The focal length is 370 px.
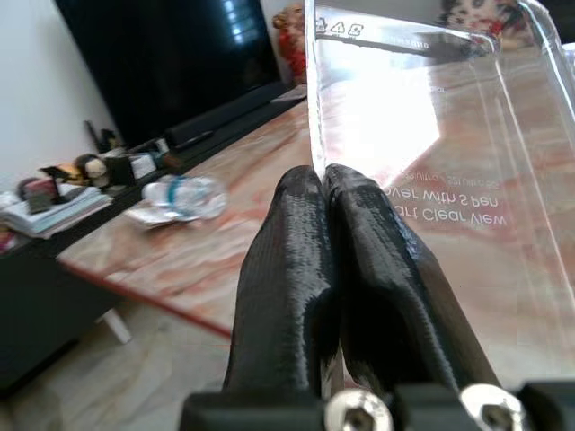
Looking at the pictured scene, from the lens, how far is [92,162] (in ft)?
3.54

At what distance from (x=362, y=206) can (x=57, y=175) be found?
107.4cm

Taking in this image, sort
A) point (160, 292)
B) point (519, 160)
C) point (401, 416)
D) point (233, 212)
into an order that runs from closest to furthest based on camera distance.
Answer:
point (401, 416), point (519, 160), point (160, 292), point (233, 212)

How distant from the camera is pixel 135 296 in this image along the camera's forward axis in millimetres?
377

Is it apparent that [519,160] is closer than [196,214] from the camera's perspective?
Yes

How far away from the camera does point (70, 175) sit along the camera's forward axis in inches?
38.15

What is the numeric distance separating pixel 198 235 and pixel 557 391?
0.42m

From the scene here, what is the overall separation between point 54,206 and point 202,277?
0.75 m

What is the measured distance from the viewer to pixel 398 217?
0.07 metres

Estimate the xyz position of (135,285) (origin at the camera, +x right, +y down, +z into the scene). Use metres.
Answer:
(-0.163, 0.077, 0.388)

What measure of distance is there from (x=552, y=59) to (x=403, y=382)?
0.14 metres

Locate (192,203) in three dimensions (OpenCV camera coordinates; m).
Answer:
(-0.119, -0.012, 0.458)

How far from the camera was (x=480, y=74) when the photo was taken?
5.88 inches

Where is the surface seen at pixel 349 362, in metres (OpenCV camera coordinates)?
(0.012, 0.029, 0.070)

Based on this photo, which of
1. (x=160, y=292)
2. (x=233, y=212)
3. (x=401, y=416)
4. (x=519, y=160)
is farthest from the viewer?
(x=233, y=212)

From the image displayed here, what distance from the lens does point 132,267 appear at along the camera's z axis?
1.380 ft

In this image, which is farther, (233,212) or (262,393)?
(233,212)

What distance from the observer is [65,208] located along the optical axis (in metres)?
0.91

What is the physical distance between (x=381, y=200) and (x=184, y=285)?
12.78 inches

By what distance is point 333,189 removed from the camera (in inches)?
3.05

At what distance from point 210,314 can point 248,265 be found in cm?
26.1

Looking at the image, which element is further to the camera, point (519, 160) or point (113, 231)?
point (113, 231)

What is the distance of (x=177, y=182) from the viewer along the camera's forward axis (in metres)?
0.45
